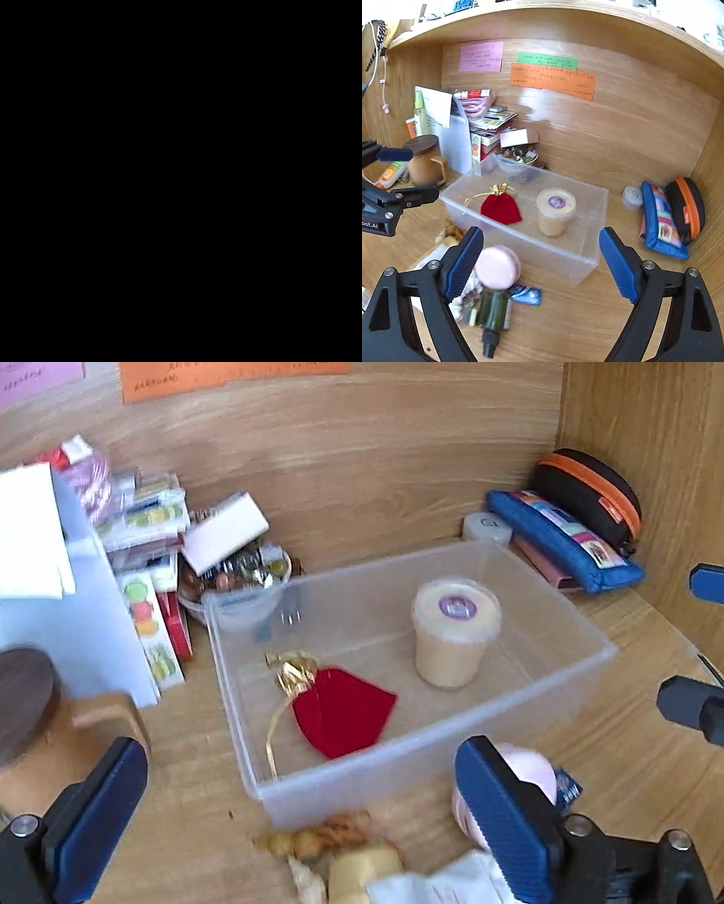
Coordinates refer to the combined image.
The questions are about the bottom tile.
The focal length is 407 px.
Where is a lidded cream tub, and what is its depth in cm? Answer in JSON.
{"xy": [454, 632], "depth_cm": 26.4}
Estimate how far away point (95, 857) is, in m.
0.070
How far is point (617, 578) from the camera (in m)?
0.337
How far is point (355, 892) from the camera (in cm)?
17.7
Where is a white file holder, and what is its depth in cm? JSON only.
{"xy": [52, 613], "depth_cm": 24.5}
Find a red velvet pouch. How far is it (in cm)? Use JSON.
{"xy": [346, 712], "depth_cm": 28.0}
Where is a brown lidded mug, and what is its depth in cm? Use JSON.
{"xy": [6, 724], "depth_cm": 15.9}
